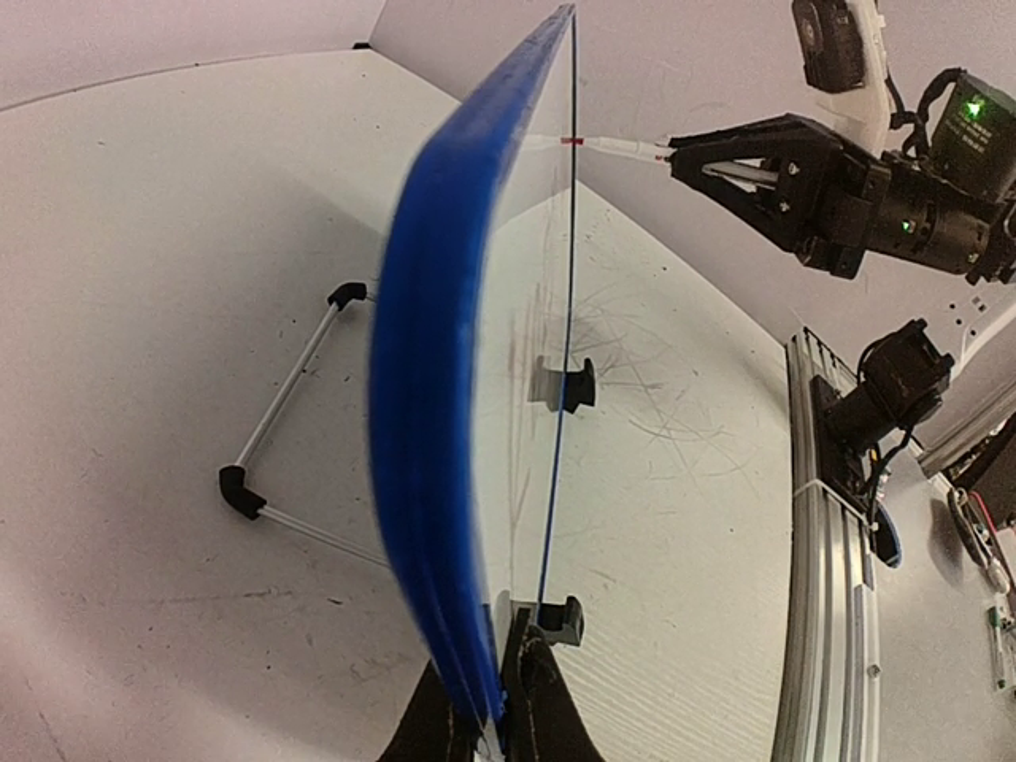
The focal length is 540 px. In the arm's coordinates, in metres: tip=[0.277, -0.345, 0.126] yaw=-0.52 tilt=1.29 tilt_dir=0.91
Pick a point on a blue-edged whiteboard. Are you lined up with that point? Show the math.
Blue-edged whiteboard: at (473, 294)
Where the gripper would land, going straight down: (350, 724)
Offset right in the image ~ -0.036 m (as if seen from straight overhead; perspective puts the point's pixel right of the landing spot)
Offset up in the image ~ -0.002 m
Image right, in the arm's axes = (cos(yaw), sin(yaw)) = (cos(-0.52), sin(-0.52)) = (0.868, -0.497)
Image up, in the arm's axes = (-sin(yaw), cos(yaw)) = (0.497, 0.868)
Move = offset right * image right + offset up * image up = -0.036 * (0.868, -0.497) + (-0.002) * (0.497, 0.868) = (-0.032, 0.016) m
New position = tip + move = (0.277, -0.345) + (-0.032, 0.016) = (0.245, -0.329) m
Distance to move = sqrt((-0.032)**2 + 0.016**2) = 0.036 m
Lined up (within 0.02 m)? 0.036 >= 0.02, so no
